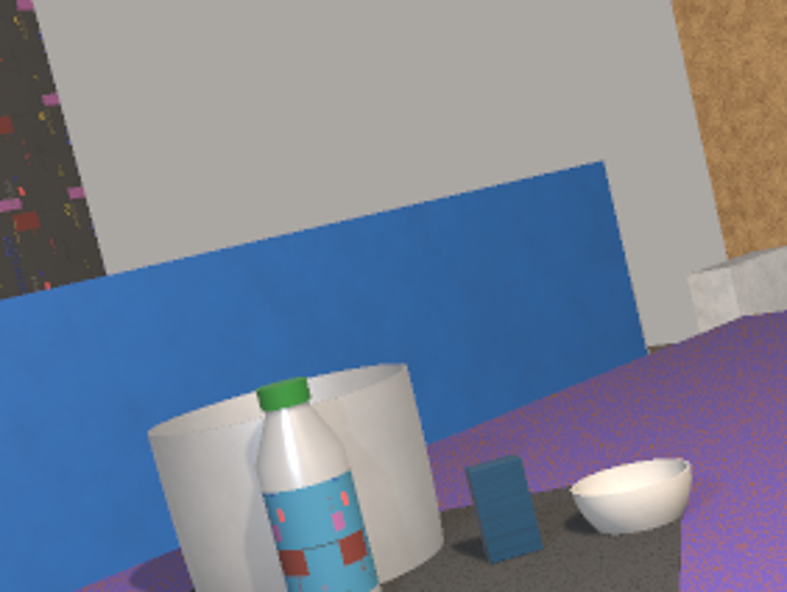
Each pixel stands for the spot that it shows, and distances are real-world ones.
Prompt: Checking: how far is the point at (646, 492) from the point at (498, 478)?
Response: 8.9cm

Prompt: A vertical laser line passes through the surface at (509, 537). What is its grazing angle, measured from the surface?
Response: 0 deg

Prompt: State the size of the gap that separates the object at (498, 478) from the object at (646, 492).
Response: 2.8cm

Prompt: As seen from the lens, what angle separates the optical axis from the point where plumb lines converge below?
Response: 87 deg

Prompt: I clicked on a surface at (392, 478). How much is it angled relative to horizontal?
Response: 88 deg

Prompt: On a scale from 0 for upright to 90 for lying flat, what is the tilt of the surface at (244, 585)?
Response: 4 deg

